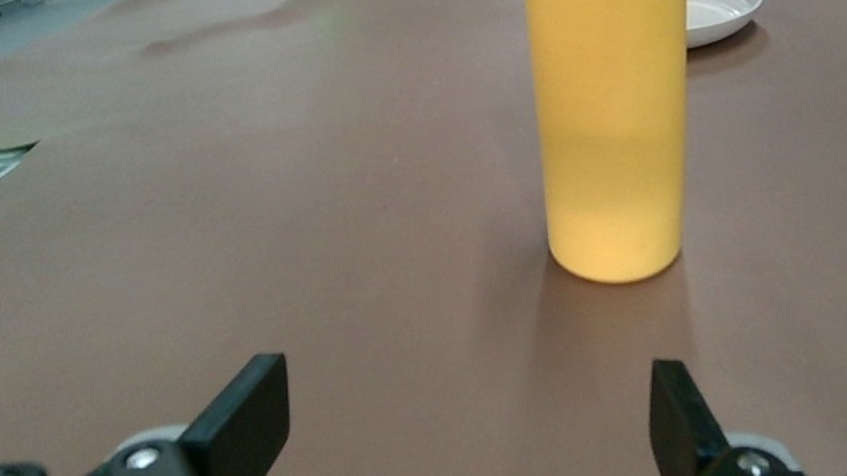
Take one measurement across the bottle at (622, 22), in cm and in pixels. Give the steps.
Real size ≈ 5.8 cm
Opposite edges: (528, 25), (684, 21)
Apparent size = sqrt((684 - 528)^2 + (25 - 21)^2) = 156 px
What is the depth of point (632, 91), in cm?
22.7
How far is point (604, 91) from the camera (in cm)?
22.6
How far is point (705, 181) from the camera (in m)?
0.339
